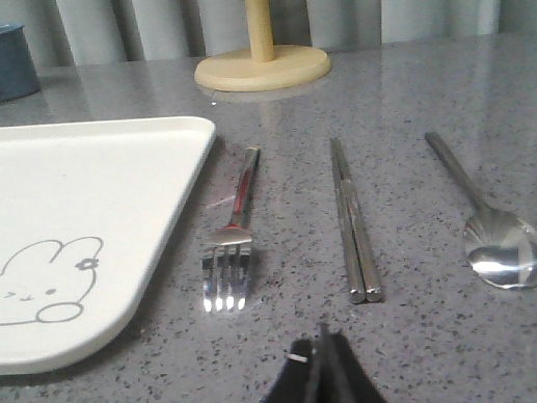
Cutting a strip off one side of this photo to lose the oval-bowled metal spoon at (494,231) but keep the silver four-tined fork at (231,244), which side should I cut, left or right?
Right.
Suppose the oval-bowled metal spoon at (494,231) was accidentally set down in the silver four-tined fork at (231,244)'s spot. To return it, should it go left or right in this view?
Right.
